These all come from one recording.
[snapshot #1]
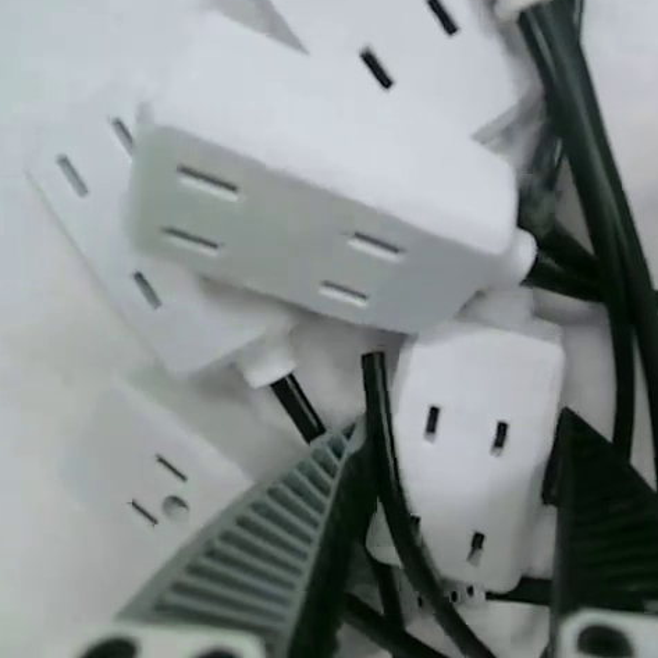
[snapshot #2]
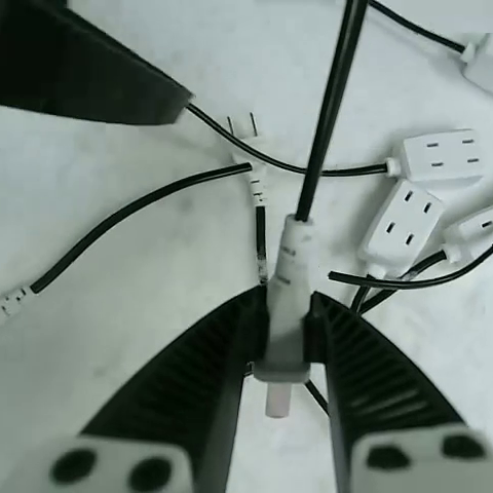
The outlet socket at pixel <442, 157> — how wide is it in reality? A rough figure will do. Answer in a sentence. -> Width-wise, the outlet socket at pixel <442, 157> comes in at 3 centimetres.
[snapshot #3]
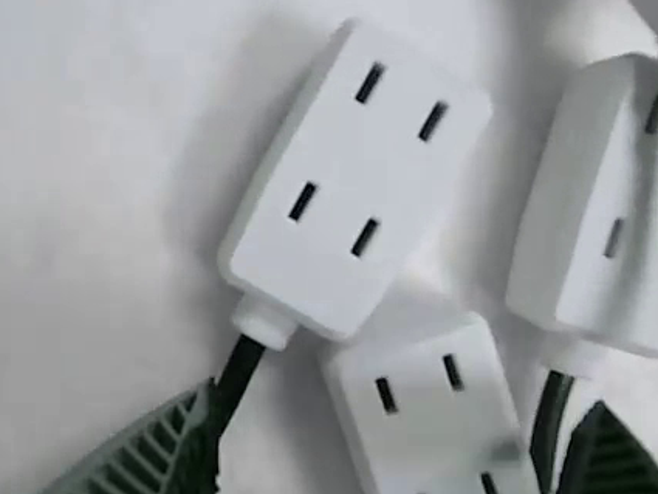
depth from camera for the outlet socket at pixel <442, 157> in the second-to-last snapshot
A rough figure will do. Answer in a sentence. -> From the lens, the outlet socket at pixel <442, 157> in the second-to-last snapshot is about 27 centimetres away.
